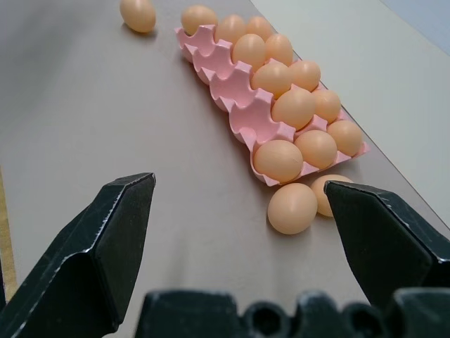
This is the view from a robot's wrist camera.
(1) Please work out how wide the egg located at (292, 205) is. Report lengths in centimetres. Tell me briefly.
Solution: Somewhere near 3.6 cm.
